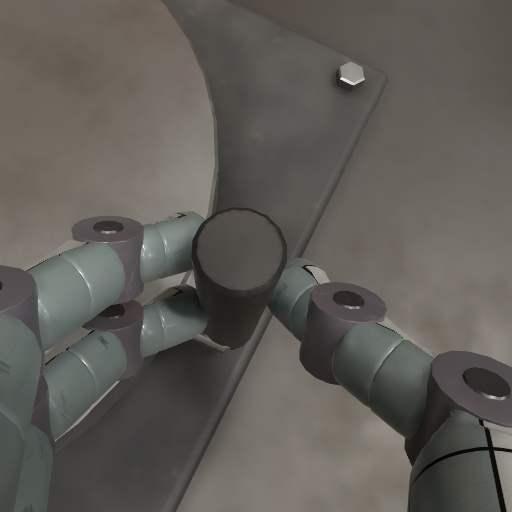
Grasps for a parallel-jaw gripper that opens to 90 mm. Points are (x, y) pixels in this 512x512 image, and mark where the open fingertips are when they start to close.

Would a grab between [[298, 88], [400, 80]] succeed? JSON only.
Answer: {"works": true}

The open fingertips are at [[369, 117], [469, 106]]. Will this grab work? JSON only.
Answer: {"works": false, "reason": "misses"}

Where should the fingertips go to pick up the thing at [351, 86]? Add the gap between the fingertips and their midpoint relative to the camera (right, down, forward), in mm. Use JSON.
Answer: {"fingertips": [[316, 67], [382, 93]], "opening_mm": 39, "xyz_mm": [51, -96, 242]}

